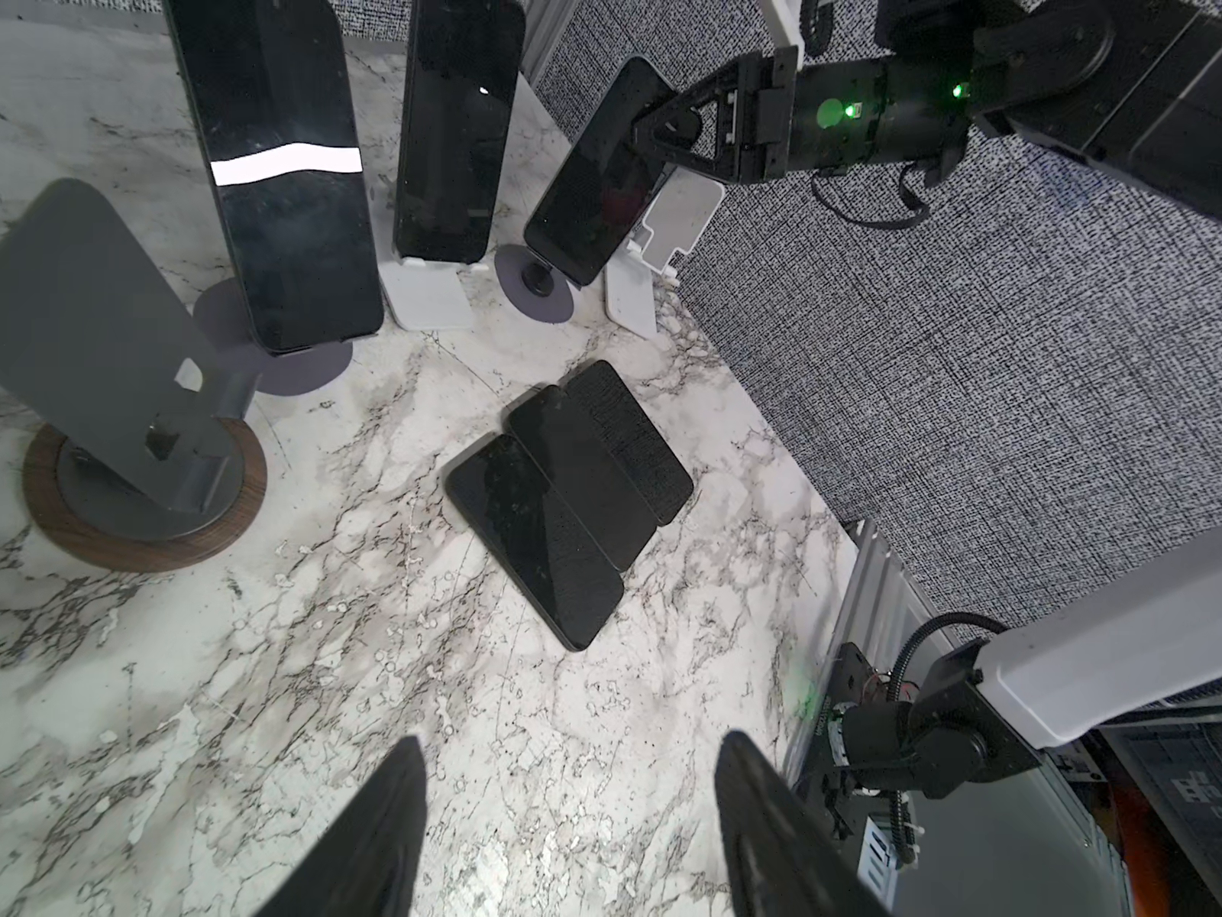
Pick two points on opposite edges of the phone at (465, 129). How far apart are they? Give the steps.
Real size: about 6.9 cm
Edge pixels: (402, 124), (507, 133)
Size in pixels = sqrt((507 - 402)^2 + (133 - 124)^2) = 105 px
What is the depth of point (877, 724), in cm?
41.7
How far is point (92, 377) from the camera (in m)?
0.168
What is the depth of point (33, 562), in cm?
22.0
